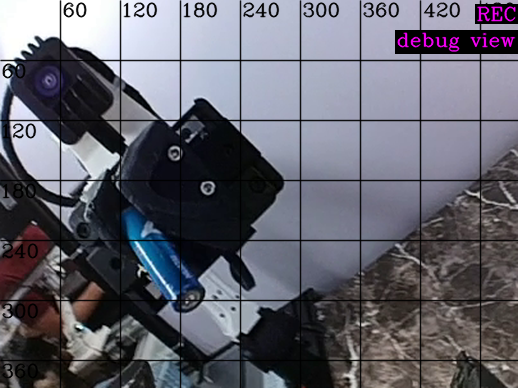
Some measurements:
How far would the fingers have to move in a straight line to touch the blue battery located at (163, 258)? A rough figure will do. Approximately 6 cm.
